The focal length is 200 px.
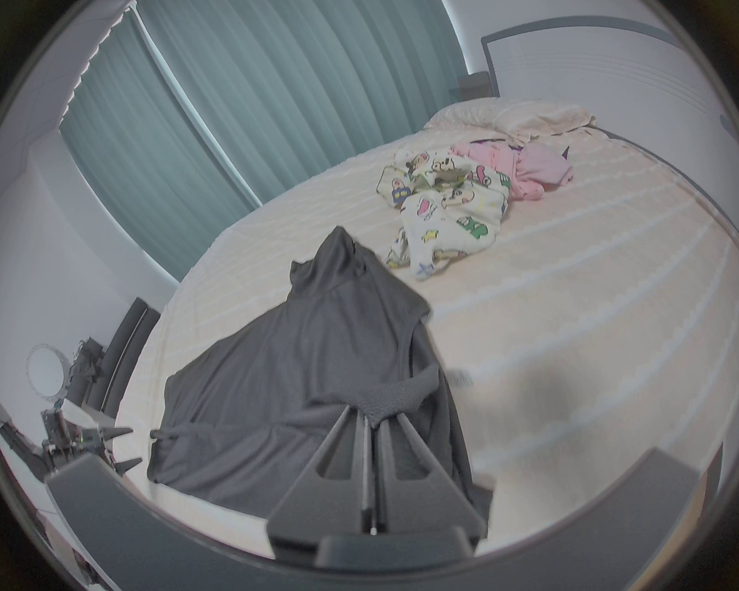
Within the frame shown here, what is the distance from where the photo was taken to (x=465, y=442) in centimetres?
13.5

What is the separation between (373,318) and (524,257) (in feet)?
0.681

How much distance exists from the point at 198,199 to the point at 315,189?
1.312 meters

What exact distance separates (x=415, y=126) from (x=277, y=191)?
1.123 meters

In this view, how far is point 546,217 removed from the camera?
0.239 m

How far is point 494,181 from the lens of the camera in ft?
0.813

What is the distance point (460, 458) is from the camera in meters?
0.119

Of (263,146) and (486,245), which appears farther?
(263,146)

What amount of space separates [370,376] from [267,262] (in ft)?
1.442

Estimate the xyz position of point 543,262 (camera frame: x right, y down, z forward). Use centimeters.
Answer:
(21.3, -4.1, 20.2)

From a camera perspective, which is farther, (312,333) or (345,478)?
(312,333)

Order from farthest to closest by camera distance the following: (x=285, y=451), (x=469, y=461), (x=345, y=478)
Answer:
(x=285, y=451)
(x=469, y=461)
(x=345, y=478)

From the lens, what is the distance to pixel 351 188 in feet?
1.994

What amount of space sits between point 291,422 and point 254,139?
5.427ft

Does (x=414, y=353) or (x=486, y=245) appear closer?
(x=414, y=353)

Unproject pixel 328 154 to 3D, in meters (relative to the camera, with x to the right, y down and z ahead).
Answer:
(-0.285, -0.991, 1.240)

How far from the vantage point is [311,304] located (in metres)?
0.306

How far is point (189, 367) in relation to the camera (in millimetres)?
332

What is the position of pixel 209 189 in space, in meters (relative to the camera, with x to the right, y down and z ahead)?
(-1.264, -0.842, 1.235)

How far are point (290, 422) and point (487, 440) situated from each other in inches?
7.76

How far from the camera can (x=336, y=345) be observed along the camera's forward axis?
0.796ft

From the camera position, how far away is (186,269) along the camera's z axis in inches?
68.25

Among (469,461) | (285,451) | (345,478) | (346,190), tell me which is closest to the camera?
(345,478)
